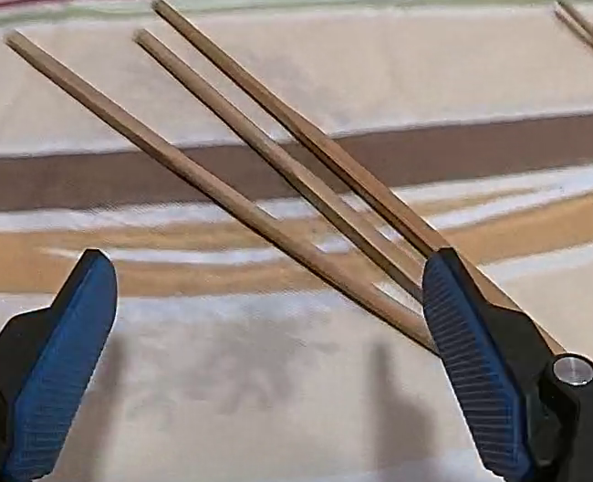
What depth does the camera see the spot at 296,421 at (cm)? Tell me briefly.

Close to 14.7 cm.

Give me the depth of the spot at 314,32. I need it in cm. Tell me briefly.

Roughly 25.7 cm from the viewpoint.

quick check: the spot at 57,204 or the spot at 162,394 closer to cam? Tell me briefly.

The spot at 162,394, I think.

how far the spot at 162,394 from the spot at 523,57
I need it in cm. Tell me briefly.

About 22.7 cm apart.

